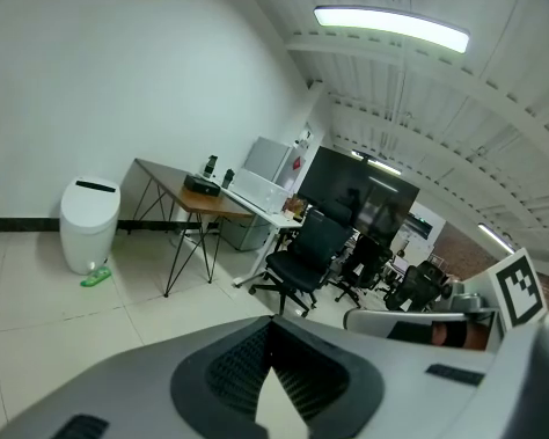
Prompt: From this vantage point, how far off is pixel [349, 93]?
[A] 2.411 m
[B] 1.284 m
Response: A

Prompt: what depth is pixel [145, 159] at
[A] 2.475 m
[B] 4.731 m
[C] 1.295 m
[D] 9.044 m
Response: C

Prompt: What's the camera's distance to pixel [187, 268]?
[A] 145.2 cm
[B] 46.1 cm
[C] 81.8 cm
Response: A

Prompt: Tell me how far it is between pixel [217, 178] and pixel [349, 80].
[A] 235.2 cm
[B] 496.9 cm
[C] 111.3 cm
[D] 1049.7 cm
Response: A

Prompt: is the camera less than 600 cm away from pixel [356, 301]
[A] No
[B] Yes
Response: B

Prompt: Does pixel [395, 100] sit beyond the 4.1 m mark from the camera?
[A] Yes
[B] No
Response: B

